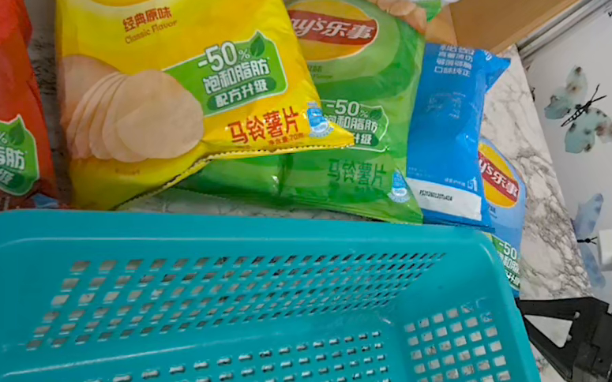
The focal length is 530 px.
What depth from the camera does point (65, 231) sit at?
8.68 inches

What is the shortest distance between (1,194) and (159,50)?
0.322ft

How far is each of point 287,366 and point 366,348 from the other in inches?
2.97

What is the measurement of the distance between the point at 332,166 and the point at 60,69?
0.508 ft

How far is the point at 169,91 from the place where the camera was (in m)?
0.300

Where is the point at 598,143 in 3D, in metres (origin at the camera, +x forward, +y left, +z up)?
(0.808, -0.488, 0.074)

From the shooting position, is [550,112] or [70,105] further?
[550,112]

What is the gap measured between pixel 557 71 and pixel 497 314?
65.4 cm

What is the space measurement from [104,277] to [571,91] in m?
0.848

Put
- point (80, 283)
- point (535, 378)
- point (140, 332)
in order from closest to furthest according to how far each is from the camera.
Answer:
point (80, 283), point (140, 332), point (535, 378)

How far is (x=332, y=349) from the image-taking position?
15.86 inches

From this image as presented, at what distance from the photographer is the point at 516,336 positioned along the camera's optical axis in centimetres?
38.1

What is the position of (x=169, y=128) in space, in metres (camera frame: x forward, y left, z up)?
(0.296, 0.068, 0.031)

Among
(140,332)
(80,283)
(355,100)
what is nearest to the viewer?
(80,283)

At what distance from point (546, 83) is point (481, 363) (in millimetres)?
669

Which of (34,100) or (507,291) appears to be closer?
(34,100)

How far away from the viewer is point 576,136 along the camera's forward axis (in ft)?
2.763

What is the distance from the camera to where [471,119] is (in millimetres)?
416

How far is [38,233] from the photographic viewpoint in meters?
0.215

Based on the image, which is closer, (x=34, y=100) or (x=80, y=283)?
(x=80, y=283)

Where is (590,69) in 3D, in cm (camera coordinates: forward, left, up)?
(83.8, -49.1, 19.5)

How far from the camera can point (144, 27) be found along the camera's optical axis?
0.303m

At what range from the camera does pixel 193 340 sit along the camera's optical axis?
340 mm
